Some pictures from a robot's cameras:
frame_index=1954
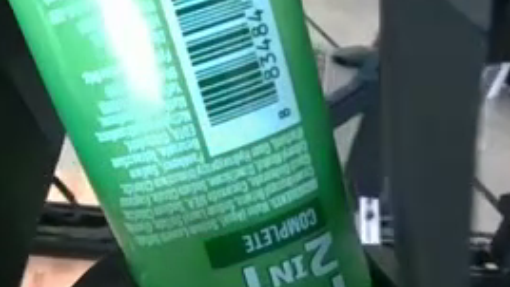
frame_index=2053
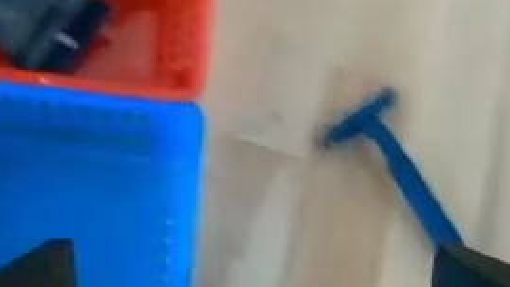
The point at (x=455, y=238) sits 296 millimeters from the camera.
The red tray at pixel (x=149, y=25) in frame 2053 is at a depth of 279 millimeters.
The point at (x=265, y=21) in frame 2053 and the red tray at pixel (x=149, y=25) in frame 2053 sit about 58 millimeters from each other.
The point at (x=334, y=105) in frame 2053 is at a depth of 304 millimeters.
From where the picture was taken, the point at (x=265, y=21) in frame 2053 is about 303 millimeters away.
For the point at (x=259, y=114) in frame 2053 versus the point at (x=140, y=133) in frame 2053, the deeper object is the point at (x=259, y=114) in frame 2053.
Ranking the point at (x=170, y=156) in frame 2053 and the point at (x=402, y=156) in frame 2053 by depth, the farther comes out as the point at (x=402, y=156) in frame 2053.
